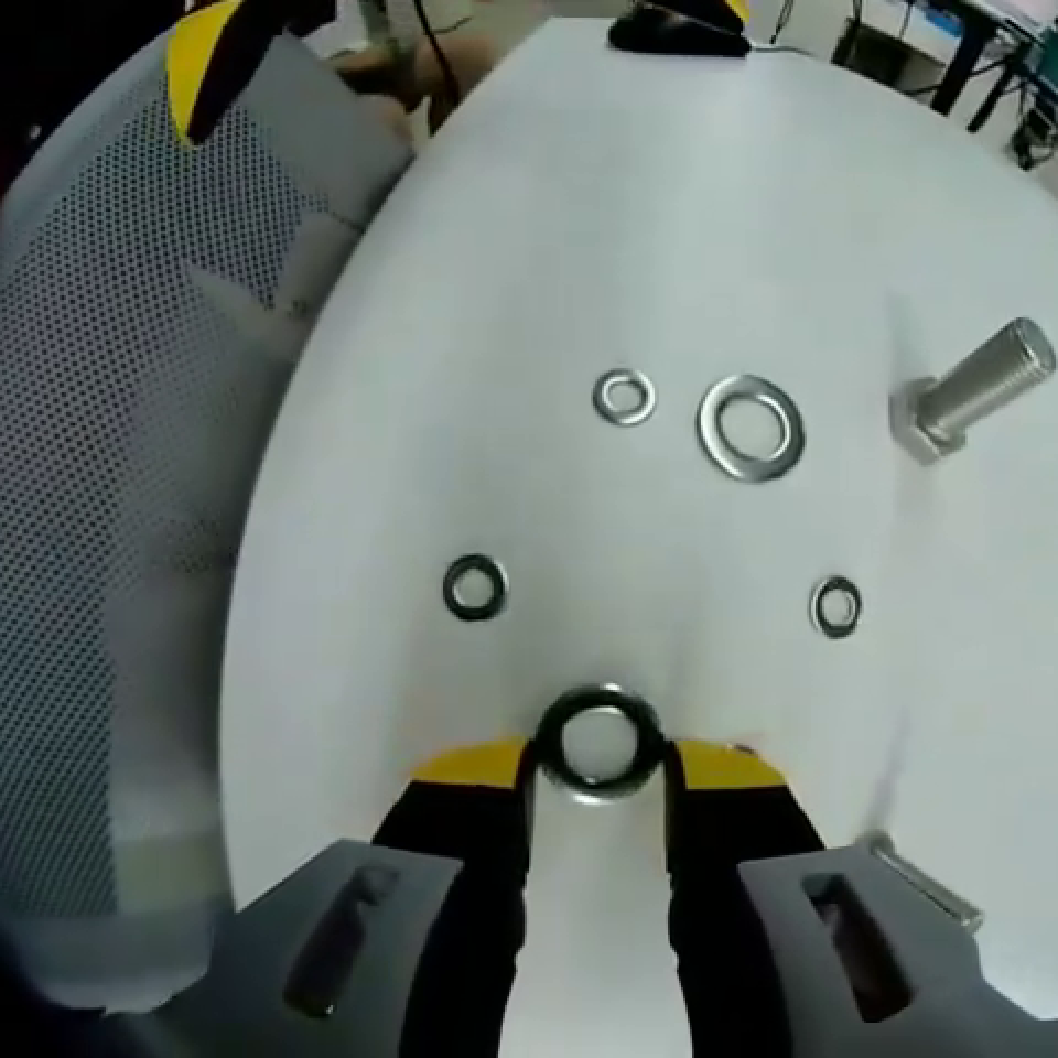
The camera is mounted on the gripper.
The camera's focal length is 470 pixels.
If I'm looking into the lens and want the large bolt @ <933, 413> moved next to the small washer @ <624, 417>, do I move it to my right or left? Answer: Right.
If you trim the photo inward from its left edge, which gets cut off first, the large bolt @ <933, 413> or the small washer @ <624, 417>? Answer: The small washer.
